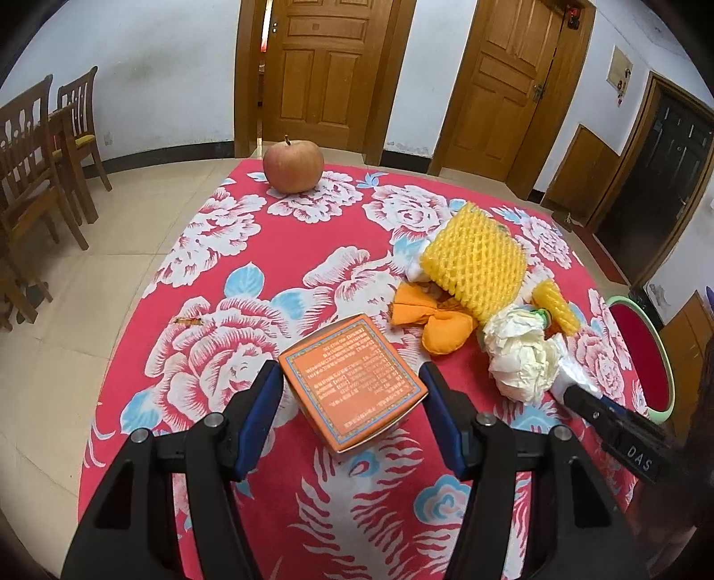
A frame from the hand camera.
* **farther one between the red apple at [293, 166] and pixel [287, 521]:** the red apple at [293, 166]
* **pixel [230, 100] vs pixel [299, 300] nearer:** pixel [299, 300]
* **pixel [524, 119] camera depth:** 62.4 in
* **camera range to pixel [137, 240]:** 38.3 in
* **lens-to-pixel [401, 488] distance:** 4.9 in
* **pixel [297, 151] camera range:** 10.3 in
* **spatial distance pixel [137, 240] to the red apple at [293, 166]:** 46.9 in
